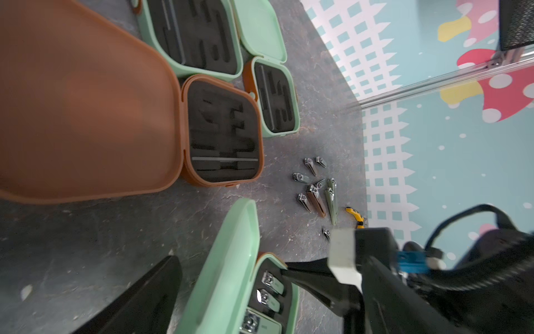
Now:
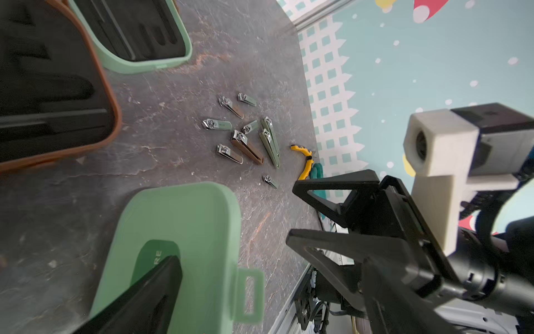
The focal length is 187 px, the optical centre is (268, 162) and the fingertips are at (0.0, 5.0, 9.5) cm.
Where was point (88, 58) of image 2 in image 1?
[257, 129]
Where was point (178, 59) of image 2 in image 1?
[291, 131]
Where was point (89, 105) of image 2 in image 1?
[252, 155]
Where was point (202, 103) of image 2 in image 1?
[295, 160]
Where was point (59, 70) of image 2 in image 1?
[246, 135]
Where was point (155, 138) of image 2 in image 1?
[268, 180]
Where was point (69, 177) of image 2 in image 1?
[232, 195]
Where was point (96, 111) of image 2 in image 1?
[254, 160]
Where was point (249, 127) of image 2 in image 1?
[320, 184]
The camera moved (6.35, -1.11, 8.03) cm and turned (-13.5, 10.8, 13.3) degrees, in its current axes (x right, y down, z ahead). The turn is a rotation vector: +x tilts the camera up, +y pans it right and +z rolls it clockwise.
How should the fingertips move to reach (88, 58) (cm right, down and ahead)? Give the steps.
Match in image 1: (257, 129)
Lens distortion: small
Corrected for the turn = (257, 129) rotated by (13.5, -10.8, -13.3) degrees = (205, 87)
Parallax in x = 205 - 88 = 117 px
Pixels from centre = 205 - 268 = -63 px
Depth = (focal length * move right - pixels from centre * move ahead) / parallax = (187 * 6.35 - (-63) * 8.03) / 117 = (1187.45 - (-505.89)) / 117 = 1693.34 / 117 = 14.5 cm
Right of the camera: about -14.1 cm
Down from the camera: about -7.6 cm
From the fingertips = (right, down, depth) - fingertips = (-14.1, -7.6, 14.5) - (0.0, 5.0, 9.5) = (-14.1, -12.6, 5.0) cm
Is that point where the fingertips would close? no
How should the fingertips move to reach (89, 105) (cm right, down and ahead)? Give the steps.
Match in image 1: (252, 155)
Lens distortion: small
Corrected for the turn = (252, 155) rotated by (13.5, -10.8, -13.3) degrees = (208, 117)
Parallax in x = 208 - 89 = 119 px
Pixels from centre = 208 - 268 = -60 px
Depth = (focal length * move right - pixels from centre * move ahead) / parallax = (187 * 6.35 - (-60) * 8.03) / 119 = (1187.45 - (-481.8)) / 119 = 1669.25 / 119 = 14.0 cm
Right of the camera: about -13.5 cm
Down from the camera: about -4.0 cm
From the fingertips = (right, down, depth) - fingertips = (-13.5, -4.0, 14.0) - (0.0, 5.0, 9.5) = (-13.5, -9.0, 4.5) cm
Is that point where the fingertips would close? no
